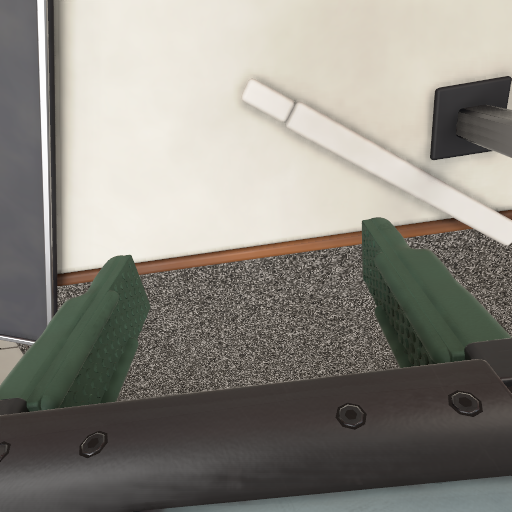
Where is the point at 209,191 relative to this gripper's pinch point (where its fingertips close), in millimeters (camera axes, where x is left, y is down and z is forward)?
(38, -61, 164)

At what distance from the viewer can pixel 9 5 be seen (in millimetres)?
243

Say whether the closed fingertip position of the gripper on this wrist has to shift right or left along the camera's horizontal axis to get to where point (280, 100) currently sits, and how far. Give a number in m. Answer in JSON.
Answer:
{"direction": "right", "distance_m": 0.022}

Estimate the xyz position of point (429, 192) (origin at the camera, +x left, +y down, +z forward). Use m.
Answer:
(-0.150, -0.055, 0.310)

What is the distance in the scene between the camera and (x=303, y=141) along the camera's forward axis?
29.7 cm

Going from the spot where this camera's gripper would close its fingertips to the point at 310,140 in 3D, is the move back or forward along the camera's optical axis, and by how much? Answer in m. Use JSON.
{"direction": "forward", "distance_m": 0.138}

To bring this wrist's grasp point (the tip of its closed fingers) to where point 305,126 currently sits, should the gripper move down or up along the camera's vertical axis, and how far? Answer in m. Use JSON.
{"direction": "up", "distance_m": 0.107}

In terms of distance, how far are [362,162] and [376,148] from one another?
0.015 meters

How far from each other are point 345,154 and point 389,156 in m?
0.036

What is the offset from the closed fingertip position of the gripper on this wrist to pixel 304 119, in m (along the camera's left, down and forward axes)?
(-0.041, -0.111, 0.128)

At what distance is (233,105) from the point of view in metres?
0.284

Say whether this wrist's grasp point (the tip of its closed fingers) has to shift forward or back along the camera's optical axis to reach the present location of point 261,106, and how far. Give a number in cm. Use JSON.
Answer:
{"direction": "forward", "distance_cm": 12.3}

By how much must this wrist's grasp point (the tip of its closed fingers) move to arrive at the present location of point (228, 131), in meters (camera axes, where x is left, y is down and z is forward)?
(0.020, -0.106, 0.140)

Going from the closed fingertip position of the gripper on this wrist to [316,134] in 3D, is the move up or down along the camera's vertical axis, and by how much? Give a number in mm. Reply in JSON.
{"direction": "up", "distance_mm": 101}

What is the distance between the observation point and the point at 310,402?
61mm

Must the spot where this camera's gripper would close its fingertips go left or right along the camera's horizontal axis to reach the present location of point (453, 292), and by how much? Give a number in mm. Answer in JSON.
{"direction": "right", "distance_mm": 55}

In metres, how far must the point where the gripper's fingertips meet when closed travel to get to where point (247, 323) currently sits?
1.205

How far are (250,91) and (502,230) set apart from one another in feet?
0.840

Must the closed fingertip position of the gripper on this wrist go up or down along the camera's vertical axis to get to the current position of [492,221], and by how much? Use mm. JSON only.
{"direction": "up", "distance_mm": 35}

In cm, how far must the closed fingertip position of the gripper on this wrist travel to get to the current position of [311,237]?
19.9
